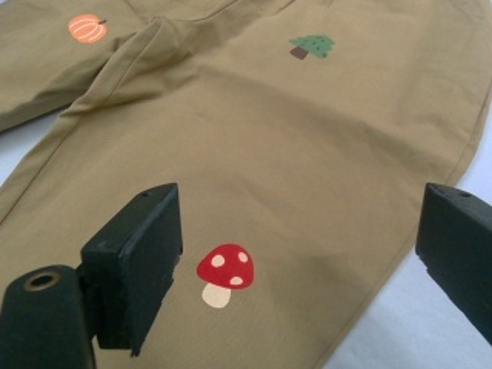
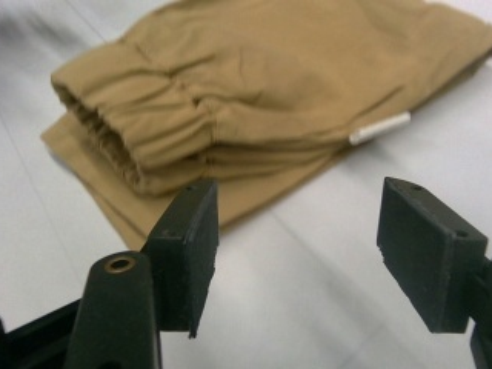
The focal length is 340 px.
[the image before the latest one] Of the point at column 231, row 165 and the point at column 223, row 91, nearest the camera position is the point at column 231, row 165.
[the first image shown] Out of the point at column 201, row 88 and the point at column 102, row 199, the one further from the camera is the point at column 201, row 88.
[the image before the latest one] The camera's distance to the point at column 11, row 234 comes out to 17 centimeters.
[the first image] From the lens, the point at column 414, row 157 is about 17 centimeters away.
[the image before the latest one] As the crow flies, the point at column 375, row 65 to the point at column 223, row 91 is 10 centimeters.
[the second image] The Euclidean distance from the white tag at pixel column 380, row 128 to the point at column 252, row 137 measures 7 centimeters.
